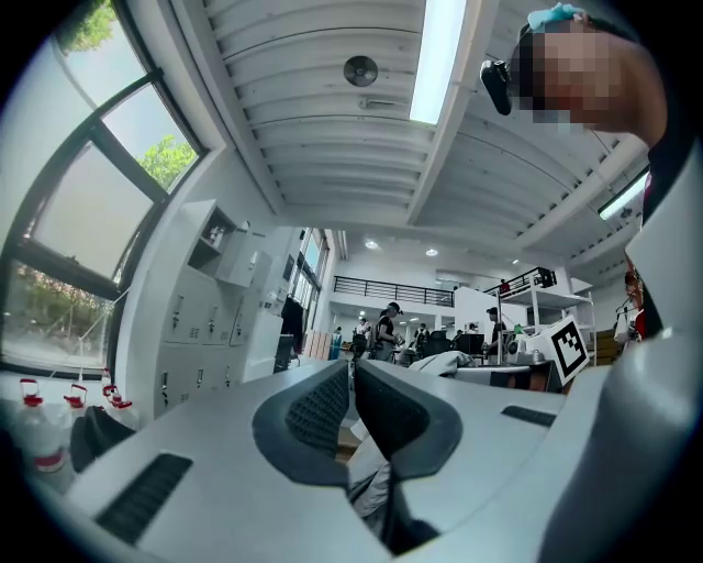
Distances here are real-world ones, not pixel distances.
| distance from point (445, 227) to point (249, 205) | 2.86 m. |
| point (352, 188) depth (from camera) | 2.12 m. |
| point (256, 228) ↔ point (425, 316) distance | 4.54 m. |
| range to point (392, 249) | 4.80 m. |
